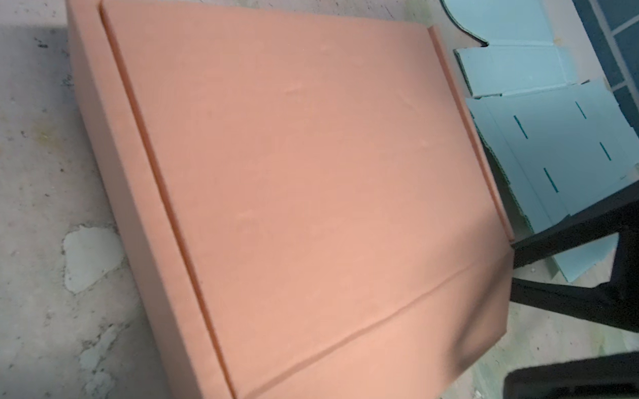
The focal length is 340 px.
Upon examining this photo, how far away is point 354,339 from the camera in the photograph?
9.7 centimetres

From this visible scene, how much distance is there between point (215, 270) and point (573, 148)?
0.385 meters

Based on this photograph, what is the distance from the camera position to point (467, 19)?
0.329m

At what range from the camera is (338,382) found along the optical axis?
3.56 inches

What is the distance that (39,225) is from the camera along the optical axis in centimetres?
9.3

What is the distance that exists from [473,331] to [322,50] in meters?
0.119

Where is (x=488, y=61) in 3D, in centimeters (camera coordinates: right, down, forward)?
(13.1, -10.0, 32.6)

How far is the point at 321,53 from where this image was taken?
0.134 metres

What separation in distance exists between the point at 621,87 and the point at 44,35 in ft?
2.292

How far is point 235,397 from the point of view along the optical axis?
0.070 m

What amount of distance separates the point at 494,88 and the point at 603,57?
15.25 inches

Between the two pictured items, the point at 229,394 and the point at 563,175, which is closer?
the point at 229,394

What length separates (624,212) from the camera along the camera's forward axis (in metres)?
0.158

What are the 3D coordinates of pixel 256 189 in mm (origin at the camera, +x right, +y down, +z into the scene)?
(-18, -2, 95)

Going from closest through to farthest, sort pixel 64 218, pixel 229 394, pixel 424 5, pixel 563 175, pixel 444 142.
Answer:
pixel 229 394 < pixel 64 218 < pixel 444 142 < pixel 424 5 < pixel 563 175

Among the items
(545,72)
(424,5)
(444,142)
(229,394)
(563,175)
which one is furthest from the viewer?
(545,72)

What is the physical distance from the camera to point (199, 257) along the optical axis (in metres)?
0.077

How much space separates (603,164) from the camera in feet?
1.296

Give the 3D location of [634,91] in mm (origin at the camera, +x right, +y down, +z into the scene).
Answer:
(417, -128, 581)

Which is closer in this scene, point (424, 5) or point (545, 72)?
point (424, 5)

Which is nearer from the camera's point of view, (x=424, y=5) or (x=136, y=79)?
(x=136, y=79)

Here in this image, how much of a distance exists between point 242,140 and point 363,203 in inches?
1.78
